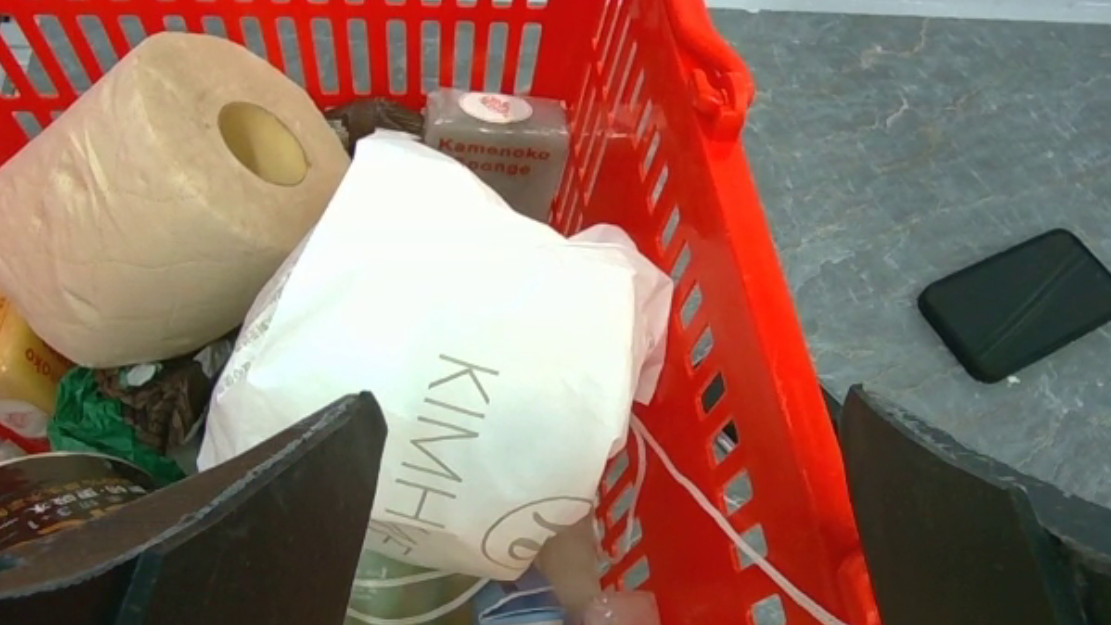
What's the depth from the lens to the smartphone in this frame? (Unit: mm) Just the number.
541
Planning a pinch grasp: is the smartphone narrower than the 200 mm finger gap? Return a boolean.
true
